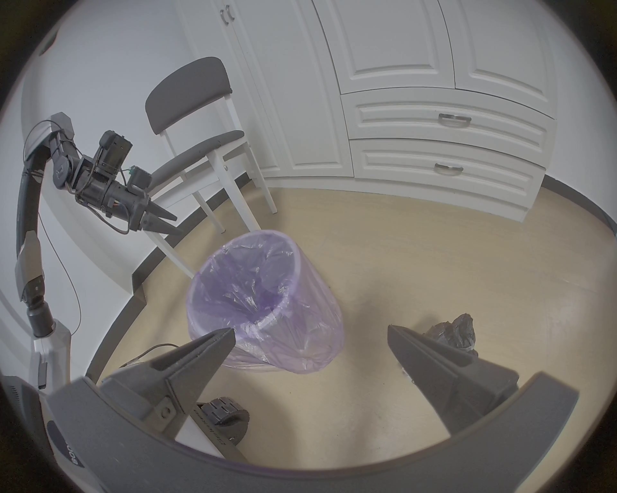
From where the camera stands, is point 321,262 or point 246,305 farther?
point 321,262

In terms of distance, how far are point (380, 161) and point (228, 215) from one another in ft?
3.07

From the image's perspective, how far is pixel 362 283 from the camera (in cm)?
46.0

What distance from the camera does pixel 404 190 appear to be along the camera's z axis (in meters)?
0.65

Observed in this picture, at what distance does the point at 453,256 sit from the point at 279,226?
0.69 m

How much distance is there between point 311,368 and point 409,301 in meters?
0.32

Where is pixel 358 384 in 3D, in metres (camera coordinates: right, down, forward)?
(0.107, 0.298, 0.290)

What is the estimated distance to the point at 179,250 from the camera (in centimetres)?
91.4

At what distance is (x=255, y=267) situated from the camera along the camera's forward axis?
354mm

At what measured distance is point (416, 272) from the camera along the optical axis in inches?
16.90

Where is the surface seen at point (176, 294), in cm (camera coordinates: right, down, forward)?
(-61.7, 22.4, 63.8)

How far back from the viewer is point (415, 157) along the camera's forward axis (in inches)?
20.50

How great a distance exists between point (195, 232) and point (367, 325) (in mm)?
1165

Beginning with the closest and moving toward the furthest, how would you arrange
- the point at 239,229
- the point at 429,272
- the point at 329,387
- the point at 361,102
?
1. the point at 329,387
2. the point at 429,272
3. the point at 361,102
4. the point at 239,229

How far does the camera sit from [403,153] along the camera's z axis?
53.5cm

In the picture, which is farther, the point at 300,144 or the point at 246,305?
the point at 300,144

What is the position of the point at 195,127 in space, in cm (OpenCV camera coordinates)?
(-79.3, -83.7, 86.8)

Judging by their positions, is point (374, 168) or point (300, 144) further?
point (300, 144)

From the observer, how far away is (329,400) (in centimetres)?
28.0

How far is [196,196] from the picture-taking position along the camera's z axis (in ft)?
2.32

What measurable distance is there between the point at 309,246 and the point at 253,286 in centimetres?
30.1

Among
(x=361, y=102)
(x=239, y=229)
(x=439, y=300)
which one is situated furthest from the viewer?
(x=239, y=229)

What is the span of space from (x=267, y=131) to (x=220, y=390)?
1102 mm
